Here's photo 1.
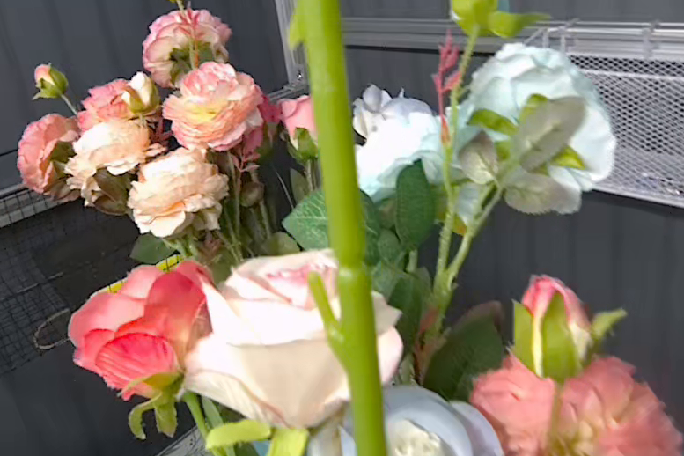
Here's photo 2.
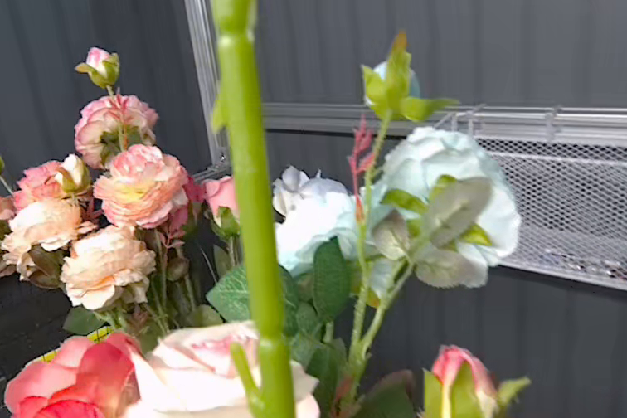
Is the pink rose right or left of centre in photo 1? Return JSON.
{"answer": "left"}
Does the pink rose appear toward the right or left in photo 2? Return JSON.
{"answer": "left"}
